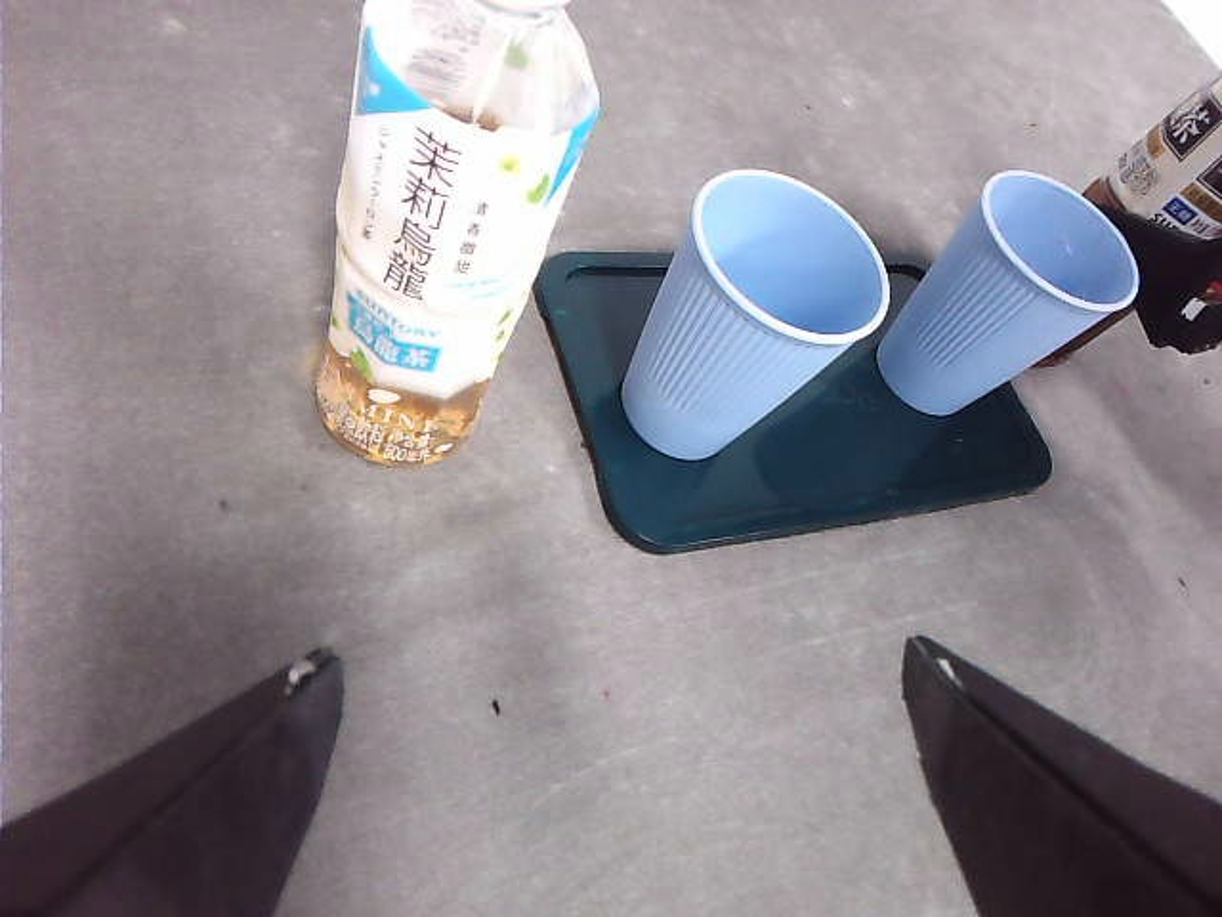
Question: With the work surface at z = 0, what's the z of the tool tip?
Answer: ~19.9 cm.

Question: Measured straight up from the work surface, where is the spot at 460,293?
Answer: ~11.1 cm.

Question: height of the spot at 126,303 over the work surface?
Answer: ~0.0 cm.

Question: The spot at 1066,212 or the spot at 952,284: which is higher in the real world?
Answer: The spot at 1066,212.

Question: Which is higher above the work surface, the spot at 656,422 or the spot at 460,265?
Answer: The spot at 460,265.

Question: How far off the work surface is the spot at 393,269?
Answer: ~11.2 cm.

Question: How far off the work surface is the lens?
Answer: ~31.2 cm.

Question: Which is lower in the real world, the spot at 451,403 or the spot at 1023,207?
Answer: The spot at 451,403.

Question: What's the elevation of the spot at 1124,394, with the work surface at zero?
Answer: ~0.0 cm.

